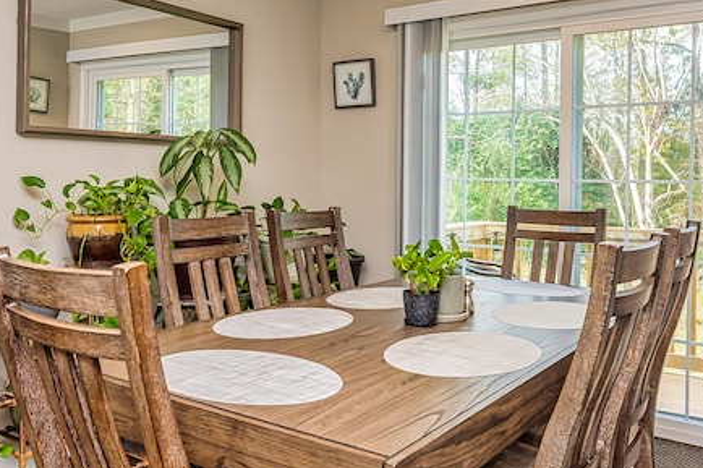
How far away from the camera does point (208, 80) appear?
3.48 m

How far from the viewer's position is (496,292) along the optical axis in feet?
8.59

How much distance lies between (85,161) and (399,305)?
1.57 meters

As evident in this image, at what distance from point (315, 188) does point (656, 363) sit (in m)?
2.58

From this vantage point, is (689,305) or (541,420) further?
(689,305)

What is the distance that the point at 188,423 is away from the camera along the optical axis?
1.32 meters

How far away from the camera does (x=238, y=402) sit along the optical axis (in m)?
1.32

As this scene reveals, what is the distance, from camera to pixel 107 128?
3013 mm

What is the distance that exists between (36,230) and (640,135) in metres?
2.81

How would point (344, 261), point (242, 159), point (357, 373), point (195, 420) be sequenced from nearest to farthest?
point (195, 420), point (357, 373), point (344, 261), point (242, 159)

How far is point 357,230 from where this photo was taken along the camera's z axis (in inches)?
165

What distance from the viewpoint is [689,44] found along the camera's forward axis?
3.22 metres

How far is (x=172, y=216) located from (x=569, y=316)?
1787 mm

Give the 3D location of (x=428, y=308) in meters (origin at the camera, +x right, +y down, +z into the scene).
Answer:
(0.22, 0.22, 2.01)

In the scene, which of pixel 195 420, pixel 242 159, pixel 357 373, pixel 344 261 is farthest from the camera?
pixel 242 159

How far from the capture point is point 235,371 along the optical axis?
151 centimetres

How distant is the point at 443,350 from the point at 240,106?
231cm

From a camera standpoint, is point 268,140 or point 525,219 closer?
point 525,219

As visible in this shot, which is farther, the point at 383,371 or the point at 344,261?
the point at 344,261

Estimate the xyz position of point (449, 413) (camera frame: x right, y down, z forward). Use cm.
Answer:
(18, 33, 130)

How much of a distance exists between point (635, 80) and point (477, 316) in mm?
1834

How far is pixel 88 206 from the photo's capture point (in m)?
2.80

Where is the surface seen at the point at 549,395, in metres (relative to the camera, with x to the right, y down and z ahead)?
(0.47, 0.38, 1.66)
